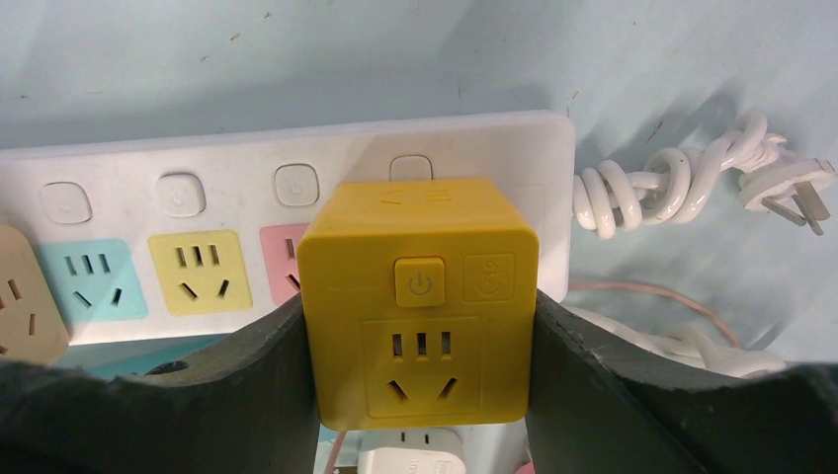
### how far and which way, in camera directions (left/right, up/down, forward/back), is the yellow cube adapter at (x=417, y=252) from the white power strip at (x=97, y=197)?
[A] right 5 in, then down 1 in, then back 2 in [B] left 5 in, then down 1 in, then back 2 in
[A] right 5 in, then down 1 in, then back 2 in

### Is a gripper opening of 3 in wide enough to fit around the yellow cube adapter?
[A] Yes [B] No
[A] Yes

